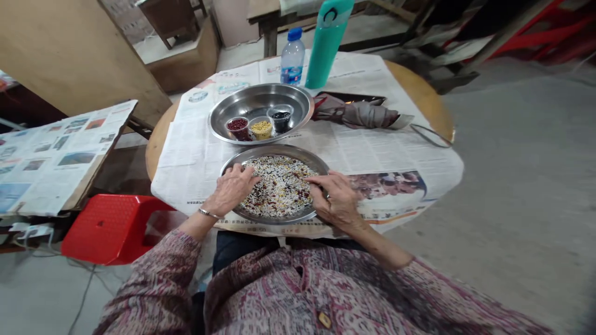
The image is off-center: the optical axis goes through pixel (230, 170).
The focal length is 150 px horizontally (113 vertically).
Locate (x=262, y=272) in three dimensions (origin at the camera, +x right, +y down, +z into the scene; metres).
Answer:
(0.066, 0.278, 0.306)

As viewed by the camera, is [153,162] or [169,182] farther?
[153,162]

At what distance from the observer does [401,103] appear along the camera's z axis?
37.0cm

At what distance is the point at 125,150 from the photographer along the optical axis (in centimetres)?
141.8

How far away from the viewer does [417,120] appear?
34.0 centimetres

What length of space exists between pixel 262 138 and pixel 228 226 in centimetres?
30.5

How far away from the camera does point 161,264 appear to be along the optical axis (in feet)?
0.753

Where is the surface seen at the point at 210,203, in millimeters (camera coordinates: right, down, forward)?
(-37, 81, 281)

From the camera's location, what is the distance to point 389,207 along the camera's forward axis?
0.957 ft

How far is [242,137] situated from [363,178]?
31.4cm

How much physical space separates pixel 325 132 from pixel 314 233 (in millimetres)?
324

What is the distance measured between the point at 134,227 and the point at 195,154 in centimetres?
41.1

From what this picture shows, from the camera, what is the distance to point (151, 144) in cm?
58.9

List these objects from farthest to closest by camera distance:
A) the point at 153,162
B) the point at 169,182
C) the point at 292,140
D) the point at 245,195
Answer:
the point at 153,162
the point at 169,182
the point at 292,140
the point at 245,195

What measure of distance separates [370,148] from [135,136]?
5.986 ft

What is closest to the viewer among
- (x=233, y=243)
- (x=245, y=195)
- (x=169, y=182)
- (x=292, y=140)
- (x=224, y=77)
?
(x=245, y=195)

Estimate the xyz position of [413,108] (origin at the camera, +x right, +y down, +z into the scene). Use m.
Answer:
(0.440, -0.198, 0.357)

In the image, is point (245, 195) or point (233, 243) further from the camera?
point (233, 243)

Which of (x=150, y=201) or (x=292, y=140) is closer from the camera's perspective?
(x=292, y=140)

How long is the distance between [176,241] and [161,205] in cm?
39.8

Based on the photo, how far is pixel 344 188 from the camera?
0.255 metres

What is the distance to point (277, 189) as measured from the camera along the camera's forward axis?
35.0 cm

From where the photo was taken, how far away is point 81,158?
0.802m
